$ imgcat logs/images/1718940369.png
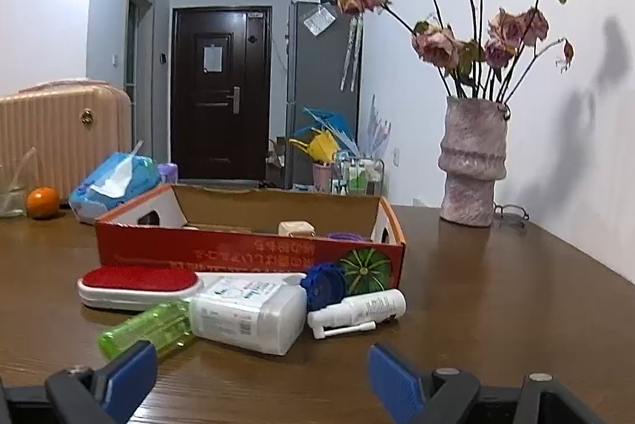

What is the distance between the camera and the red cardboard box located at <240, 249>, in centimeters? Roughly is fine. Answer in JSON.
{"estimate_cm": 43}
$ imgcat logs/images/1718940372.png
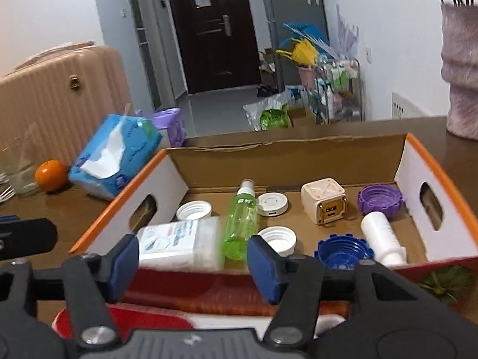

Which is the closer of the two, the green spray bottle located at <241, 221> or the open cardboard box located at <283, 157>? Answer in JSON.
{"estimate": "green spray bottle"}
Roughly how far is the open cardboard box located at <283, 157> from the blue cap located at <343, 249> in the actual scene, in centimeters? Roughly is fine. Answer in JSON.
{"estimate_cm": 15}
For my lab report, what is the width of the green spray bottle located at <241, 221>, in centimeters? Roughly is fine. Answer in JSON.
{"estimate_cm": 3}
